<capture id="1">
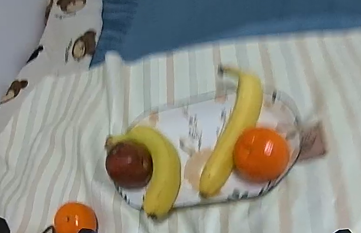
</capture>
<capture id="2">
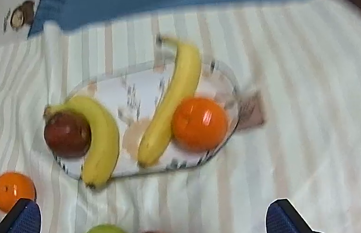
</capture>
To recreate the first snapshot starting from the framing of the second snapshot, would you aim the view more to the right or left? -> left
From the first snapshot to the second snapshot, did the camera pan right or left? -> right
